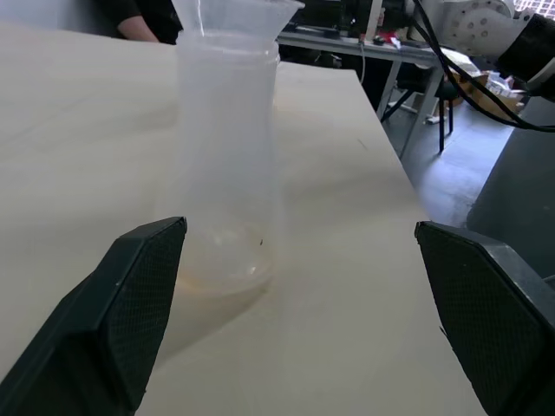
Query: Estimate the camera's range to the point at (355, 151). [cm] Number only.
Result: 41
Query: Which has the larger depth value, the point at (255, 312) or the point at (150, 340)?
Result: point at (255, 312)
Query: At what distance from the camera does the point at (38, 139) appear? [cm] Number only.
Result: 34
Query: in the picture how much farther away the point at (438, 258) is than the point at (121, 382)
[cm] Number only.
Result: 3
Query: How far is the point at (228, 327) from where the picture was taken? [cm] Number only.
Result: 19
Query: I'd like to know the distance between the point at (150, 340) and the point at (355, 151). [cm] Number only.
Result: 37
